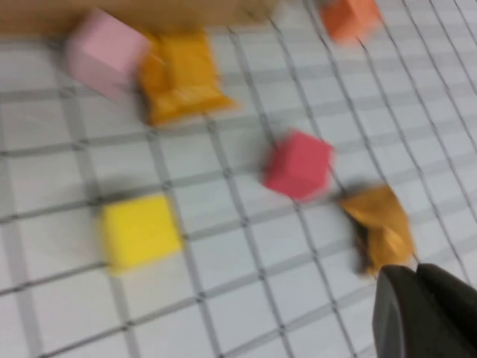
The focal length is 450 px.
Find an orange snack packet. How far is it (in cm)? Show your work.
Position in the image: (179, 74)
Edge pixels: (170, 34), (191, 115)
Apparent size = sqrt((191 - 170)^2 + (115 - 34)^2) = 84 px
True size ≈ 6.0 cm
Distance from the camera = focal length * true size / apparent size = 450 * 6.0 / 84 = 32.1 cm
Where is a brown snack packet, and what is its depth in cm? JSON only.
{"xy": [380, 227], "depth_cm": 33.5}
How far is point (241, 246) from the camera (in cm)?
31.5
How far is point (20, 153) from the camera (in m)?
0.278
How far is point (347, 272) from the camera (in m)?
0.344
